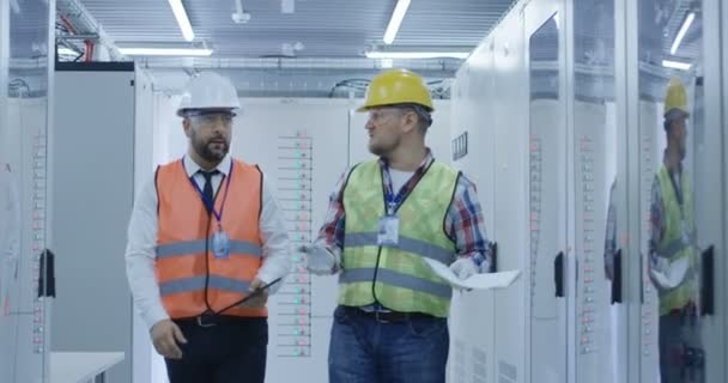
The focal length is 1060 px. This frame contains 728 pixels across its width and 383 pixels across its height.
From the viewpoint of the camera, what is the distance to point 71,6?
7.14 meters

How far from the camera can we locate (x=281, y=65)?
9.16 meters

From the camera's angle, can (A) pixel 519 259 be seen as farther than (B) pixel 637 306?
Yes

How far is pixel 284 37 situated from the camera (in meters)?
9.47

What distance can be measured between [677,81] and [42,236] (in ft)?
7.26

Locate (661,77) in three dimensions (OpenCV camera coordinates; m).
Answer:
(0.78, -0.30, 2.76)

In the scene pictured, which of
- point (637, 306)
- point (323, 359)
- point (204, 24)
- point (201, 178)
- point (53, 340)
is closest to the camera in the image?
point (637, 306)

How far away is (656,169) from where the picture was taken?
2.81m

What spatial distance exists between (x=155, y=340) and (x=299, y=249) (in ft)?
1.74

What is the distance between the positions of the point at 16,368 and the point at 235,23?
18.9ft

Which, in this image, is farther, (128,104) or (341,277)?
(128,104)

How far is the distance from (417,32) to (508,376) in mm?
5011

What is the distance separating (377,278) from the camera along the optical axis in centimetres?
330

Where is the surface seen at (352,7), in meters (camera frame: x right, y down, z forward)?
(-0.09, -1.44, 8.26)

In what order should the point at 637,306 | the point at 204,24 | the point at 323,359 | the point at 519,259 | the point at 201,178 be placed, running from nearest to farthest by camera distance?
1. the point at 637,306
2. the point at 201,178
3. the point at 519,259
4. the point at 323,359
5. the point at 204,24

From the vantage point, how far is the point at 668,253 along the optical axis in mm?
2740

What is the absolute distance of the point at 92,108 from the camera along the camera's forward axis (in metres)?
5.63

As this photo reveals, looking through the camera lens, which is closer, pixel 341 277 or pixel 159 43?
pixel 341 277

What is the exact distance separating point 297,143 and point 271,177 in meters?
0.30

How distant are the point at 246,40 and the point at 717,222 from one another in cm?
750

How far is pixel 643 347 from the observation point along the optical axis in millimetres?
2928

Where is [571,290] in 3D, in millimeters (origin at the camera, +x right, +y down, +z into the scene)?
(704, 335, 3578)

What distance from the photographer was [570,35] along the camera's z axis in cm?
357
